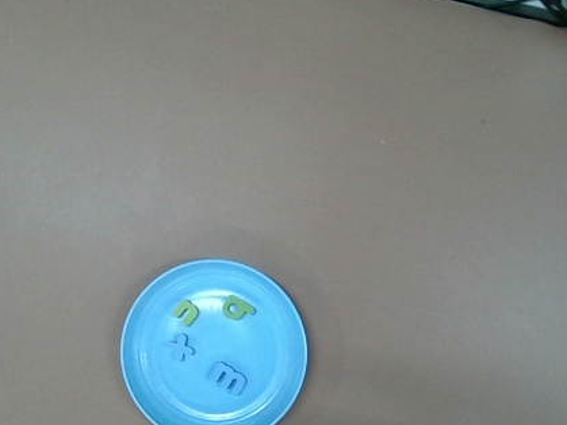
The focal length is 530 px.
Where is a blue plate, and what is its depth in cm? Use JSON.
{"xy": [213, 334], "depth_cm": 57.9}
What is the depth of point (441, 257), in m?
0.570
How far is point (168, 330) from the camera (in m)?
0.580
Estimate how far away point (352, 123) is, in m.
0.572
